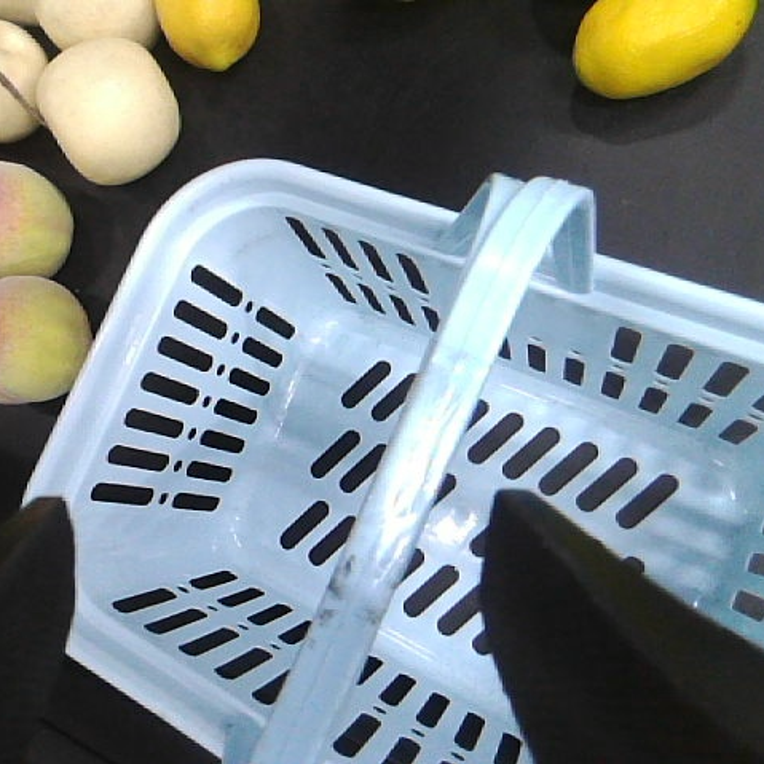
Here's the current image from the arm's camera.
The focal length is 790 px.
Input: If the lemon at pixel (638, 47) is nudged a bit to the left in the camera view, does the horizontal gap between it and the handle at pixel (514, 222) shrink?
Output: Yes.
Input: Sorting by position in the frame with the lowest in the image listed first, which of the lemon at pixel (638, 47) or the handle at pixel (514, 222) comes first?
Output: The handle.
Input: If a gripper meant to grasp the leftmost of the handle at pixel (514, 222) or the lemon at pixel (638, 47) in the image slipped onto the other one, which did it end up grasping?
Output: The lemon.
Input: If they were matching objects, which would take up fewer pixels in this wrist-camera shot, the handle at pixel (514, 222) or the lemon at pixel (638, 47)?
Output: The lemon.
